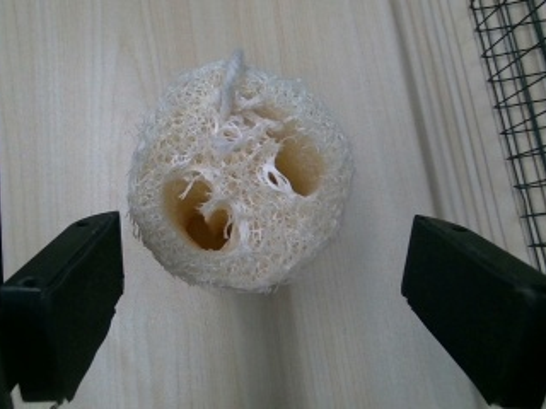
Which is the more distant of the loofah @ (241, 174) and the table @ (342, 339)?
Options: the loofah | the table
the table
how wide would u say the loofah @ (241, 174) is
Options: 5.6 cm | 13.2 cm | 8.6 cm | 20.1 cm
5.6 cm
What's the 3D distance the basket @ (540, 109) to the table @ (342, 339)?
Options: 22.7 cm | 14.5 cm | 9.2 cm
14.5 cm
